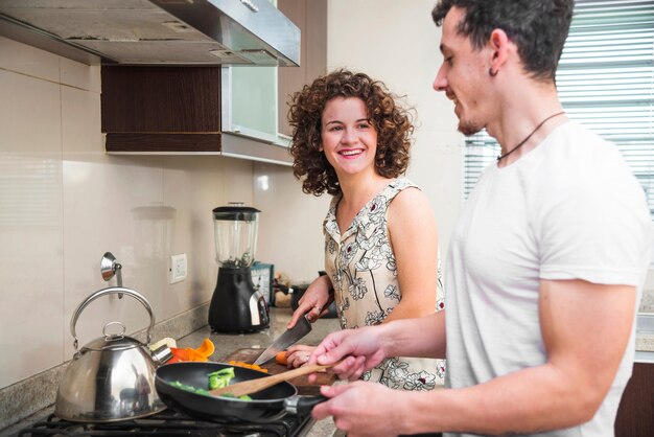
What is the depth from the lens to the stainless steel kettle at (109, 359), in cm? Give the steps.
Edge pixels: (113, 286), (113, 422)
Physical size across the view ≈ 24.6 cm
Apparent size = 422 - 286 = 136 px
Focal length ≈ 710 px
Distance from the camera = focal length × physical size / apparent size = 710 × 24.6 / 136 = 128.4 cm
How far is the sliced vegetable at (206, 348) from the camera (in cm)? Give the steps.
Edge pixels: (212, 341), (201, 355)
Physical size across the view ≈ 4.4 cm
Apparent size = √((212 - 201)² + (355 - 341)²) = 18 px
Distance from the camera = focal length × physical size / apparent size = 710 × 4.4 / 18 = 173.6 cm
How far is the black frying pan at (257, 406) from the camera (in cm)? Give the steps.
Edge pixels: (155, 372), (324, 400)
Physical size across the view ≈ 24.6 cm
Apparent size = √((324 - 155)² + (400 - 372)²) = 171 px
Distance from the camera = focal length × physical size / apparent size = 710 × 24.6 / 171 = 102.1 cm
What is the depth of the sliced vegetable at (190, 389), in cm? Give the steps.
Edge pixels: (171, 382), (210, 395)
Physical size across the view ≈ 6.0 cm
Apparent size = √((210 - 171)² + (395 - 382)²) = 41 px
Distance from the camera = focal length × physical size / apparent size = 710 × 6.0 / 41 = 103.9 cm
